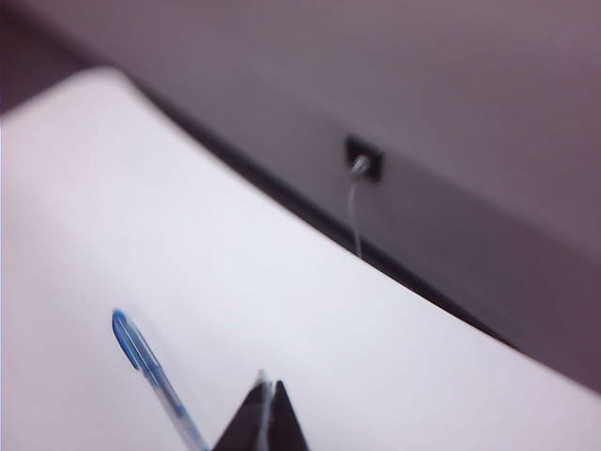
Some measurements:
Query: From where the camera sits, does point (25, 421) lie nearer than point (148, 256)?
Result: yes
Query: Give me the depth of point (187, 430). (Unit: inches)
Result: 12.3 inches
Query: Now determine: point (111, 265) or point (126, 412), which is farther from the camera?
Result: point (111, 265)
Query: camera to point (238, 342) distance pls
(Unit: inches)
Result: 13.9 inches
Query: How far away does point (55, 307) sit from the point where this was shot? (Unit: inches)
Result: 15.1 inches
